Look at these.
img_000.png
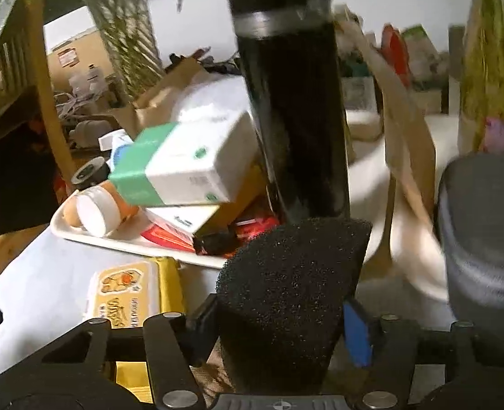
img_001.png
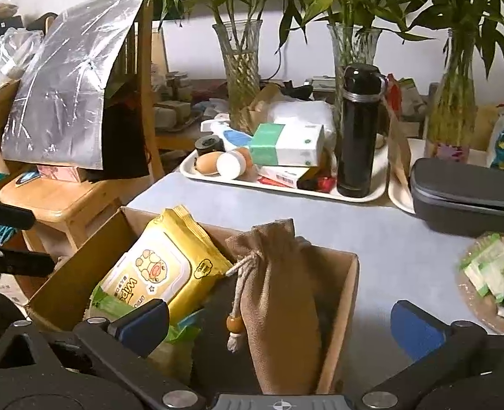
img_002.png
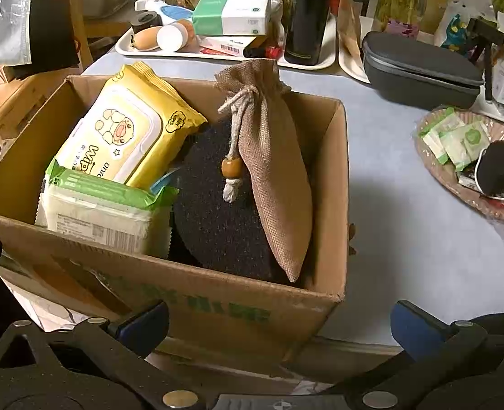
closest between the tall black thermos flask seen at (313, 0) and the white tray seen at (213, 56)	tall black thermos flask
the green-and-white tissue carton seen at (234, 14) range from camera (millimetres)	523
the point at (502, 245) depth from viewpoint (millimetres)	368
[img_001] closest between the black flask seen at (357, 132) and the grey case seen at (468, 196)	grey case
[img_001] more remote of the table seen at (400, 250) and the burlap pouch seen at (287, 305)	table
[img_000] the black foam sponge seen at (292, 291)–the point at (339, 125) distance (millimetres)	139
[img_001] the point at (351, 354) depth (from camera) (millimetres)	362
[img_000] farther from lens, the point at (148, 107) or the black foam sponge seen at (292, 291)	point at (148, 107)
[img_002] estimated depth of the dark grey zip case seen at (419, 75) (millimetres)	458
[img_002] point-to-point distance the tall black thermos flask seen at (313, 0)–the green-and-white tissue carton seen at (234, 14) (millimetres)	139
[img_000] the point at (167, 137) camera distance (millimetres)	336
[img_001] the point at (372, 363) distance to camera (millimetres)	348
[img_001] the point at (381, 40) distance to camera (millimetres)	1007
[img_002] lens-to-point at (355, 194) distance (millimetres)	410
